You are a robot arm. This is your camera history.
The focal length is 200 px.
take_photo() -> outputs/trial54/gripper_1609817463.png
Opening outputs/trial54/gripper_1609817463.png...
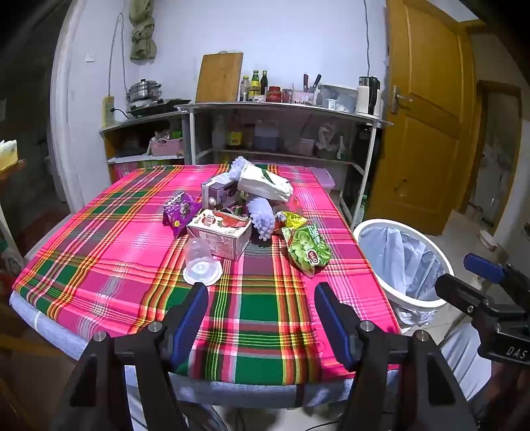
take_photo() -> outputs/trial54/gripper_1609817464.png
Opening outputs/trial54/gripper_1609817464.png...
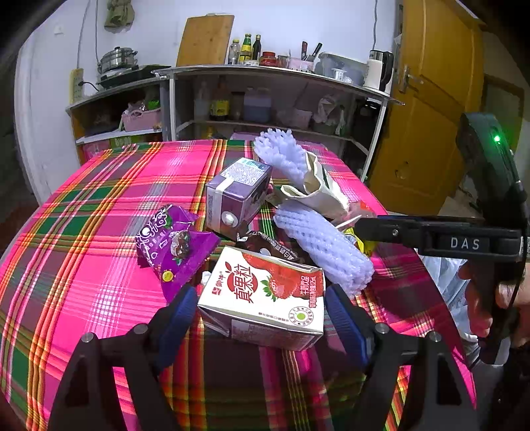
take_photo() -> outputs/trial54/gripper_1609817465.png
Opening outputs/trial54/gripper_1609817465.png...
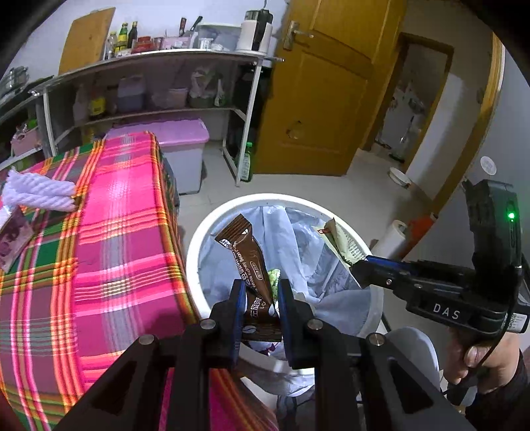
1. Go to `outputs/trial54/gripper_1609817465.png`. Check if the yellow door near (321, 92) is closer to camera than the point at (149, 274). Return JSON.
{"answer": false}
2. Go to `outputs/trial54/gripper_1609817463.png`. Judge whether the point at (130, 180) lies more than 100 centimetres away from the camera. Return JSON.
{"answer": false}
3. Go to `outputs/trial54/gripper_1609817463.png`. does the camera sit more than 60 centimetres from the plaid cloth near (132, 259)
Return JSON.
{"answer": false}
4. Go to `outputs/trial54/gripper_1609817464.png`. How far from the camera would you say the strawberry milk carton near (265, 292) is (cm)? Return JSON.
{"answer_cm": 11.7}
